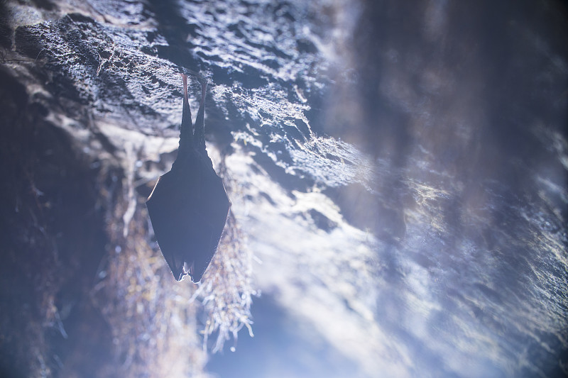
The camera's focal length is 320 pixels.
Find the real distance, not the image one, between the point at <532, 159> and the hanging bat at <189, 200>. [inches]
5.1in
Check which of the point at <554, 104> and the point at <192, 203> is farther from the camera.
the point at <192, 203>
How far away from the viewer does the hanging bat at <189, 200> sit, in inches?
5.7in
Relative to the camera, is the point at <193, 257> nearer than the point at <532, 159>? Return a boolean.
false
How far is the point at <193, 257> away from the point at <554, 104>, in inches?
5.5in
